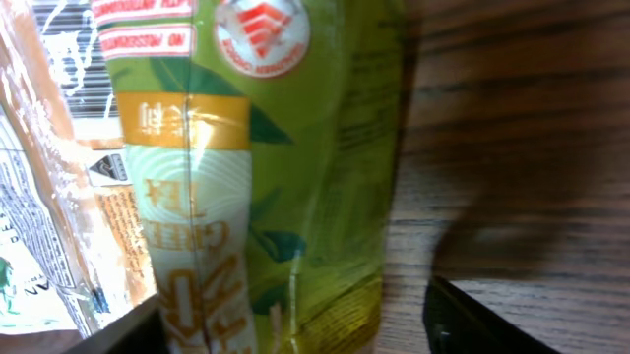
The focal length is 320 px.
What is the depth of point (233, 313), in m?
0.065
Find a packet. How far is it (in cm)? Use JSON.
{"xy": [257, 80], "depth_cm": 5.2}
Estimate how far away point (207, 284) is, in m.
0.061
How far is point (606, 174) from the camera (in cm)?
7.3
